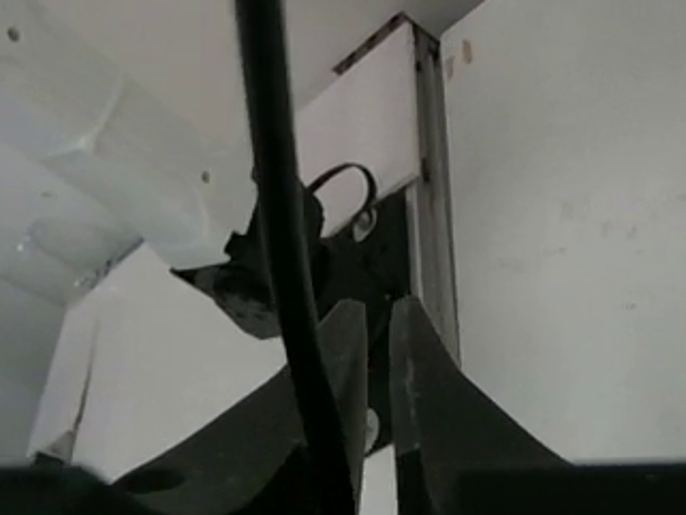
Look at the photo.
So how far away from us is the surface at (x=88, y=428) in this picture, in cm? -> about 88.2 cm
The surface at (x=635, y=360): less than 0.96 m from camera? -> yes
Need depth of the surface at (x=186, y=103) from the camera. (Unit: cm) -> about 82.7 cm
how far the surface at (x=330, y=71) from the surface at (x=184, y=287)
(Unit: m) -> about 0.255 m
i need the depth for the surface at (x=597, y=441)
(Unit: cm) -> about 40.0 cm
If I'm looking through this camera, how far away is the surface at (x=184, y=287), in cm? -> about 85.0 cm
